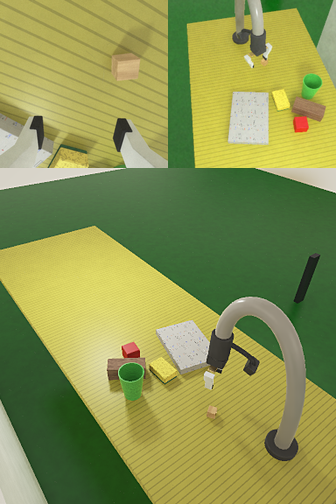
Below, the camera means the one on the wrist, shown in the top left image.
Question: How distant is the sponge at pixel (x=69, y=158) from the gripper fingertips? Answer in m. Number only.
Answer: 0.152

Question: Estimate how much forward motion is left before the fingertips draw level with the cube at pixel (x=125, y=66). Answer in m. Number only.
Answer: 0.063

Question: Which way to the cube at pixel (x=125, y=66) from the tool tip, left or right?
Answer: right

